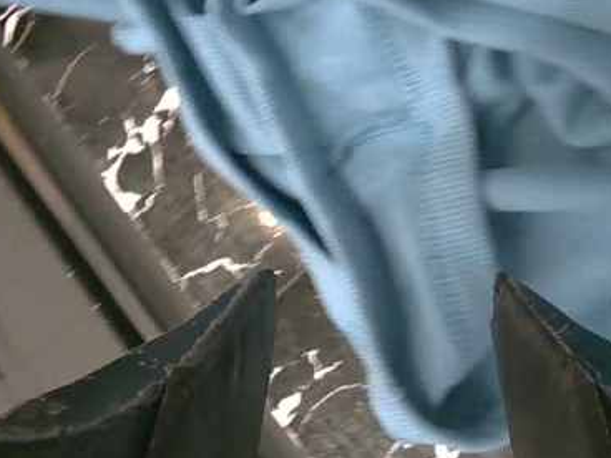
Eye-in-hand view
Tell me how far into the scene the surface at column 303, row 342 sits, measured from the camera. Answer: 23.2 centimetres
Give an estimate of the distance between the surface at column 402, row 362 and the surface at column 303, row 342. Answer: 5.4 centimetres
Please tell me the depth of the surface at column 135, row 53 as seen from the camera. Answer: 25.2 centimetres
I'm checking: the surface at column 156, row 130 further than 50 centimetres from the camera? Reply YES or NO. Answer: NO
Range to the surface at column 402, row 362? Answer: 18.6 centimetres
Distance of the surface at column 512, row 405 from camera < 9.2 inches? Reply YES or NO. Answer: YES
